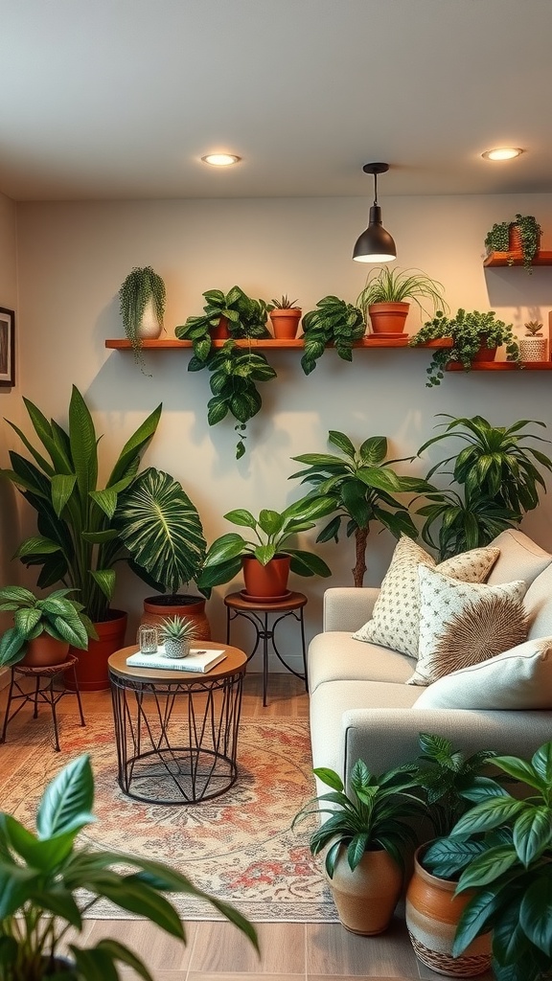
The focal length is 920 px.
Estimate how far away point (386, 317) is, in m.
4.54
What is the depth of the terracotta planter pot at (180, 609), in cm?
457.4
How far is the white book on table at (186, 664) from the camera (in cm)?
323.6
